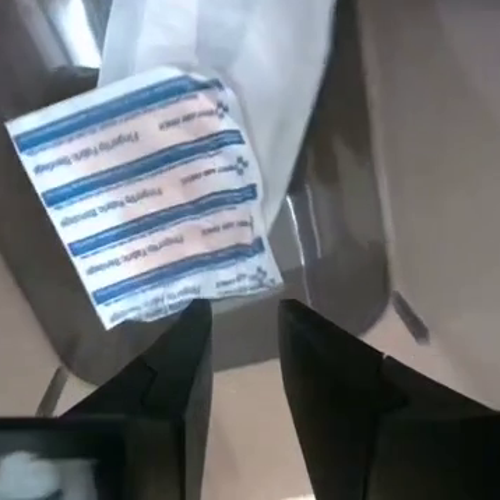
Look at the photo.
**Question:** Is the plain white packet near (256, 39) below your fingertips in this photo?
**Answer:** nope

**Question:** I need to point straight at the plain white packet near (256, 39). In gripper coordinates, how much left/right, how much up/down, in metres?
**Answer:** right 0.001 metres, up 0.065 metres

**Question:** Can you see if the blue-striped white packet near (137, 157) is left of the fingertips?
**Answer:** yep

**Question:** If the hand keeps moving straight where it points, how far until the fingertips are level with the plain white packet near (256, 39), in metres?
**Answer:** 0.029 metres

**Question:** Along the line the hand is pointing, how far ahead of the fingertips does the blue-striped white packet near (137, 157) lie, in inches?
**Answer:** 1.1 inches

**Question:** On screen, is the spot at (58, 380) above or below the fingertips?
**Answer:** below

